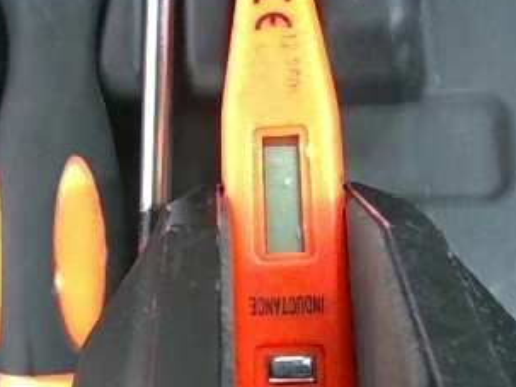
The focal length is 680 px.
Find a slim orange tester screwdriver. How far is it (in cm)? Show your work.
Position in the image: (280, 222)
Edge pixels: (222, 173), (342, 169)
Size in the image = √((342 − 222)² + (173 − 169)²) = 120 px
Actual size ≈ 1.7 cm
Depth = focal length × actual size / size in the image = 680 × 1.7 / 120 = 9.6 cm
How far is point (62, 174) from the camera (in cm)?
11.1
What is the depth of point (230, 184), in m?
0.092
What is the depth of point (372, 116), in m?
0.116
